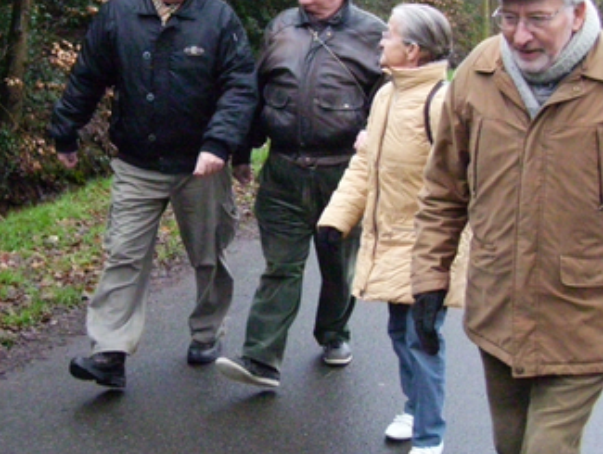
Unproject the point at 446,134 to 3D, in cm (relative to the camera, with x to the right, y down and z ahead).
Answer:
(46, -30, 342)

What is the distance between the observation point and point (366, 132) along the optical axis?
4592 mm

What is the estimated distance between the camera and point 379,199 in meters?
4.46

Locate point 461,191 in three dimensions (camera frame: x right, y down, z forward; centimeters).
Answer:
(52, -12, 351)

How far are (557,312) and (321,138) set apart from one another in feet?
6.97

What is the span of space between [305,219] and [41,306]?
7.68 feet

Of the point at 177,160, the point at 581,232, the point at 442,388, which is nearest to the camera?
the point at 581,232

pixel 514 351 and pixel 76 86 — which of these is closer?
pixel 514 351

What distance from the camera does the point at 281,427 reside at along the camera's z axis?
4862mm

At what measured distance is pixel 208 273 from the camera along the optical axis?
219 inches

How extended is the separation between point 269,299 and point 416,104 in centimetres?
131

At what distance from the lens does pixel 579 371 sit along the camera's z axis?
312cm

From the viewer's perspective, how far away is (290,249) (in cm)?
514

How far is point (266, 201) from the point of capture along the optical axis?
5.20 meters

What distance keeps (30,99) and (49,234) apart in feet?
15.0

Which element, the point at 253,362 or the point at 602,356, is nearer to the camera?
the point at 602,356

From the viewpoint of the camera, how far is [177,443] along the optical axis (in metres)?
4.68

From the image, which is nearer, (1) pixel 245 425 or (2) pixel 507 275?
(2) pixel 507 275

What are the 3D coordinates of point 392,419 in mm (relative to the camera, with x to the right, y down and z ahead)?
(419, 893, 4972)

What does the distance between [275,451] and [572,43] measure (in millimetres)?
2365

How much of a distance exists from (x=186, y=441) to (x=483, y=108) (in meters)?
2.24

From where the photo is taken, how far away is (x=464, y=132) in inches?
132

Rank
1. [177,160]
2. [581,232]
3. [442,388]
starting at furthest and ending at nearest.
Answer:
1. [177,160]
2. [442,388]
3. [581,232]
